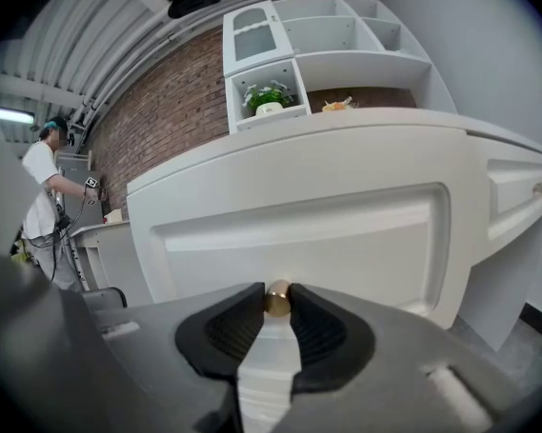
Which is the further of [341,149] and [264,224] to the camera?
[264,224]

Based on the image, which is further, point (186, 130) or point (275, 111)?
point (186, 130)

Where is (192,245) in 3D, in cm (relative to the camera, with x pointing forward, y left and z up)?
(13.4, 7.8, -2.9)

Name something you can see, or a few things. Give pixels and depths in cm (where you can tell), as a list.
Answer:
- plant [267,100]: 46.7 cm
- person [43,206]
- small brass knob [279,300]: 9.9 cm

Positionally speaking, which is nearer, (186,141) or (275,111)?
(275,111)

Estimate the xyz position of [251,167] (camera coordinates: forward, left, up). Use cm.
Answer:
(10.7, 1.5, 3.7)

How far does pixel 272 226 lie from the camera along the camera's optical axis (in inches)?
4.47

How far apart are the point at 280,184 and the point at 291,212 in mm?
23

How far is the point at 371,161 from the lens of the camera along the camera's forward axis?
0.288 feet

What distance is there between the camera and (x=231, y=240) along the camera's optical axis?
0.404ft

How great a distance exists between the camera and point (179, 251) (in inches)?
5.42

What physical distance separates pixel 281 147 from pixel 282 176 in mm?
22

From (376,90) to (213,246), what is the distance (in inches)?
43.29

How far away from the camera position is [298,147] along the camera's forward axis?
0.318 feet

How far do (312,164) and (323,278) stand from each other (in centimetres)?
8.9

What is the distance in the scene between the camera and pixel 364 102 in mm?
584

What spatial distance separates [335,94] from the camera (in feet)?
1.984

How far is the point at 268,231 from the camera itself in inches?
4.52
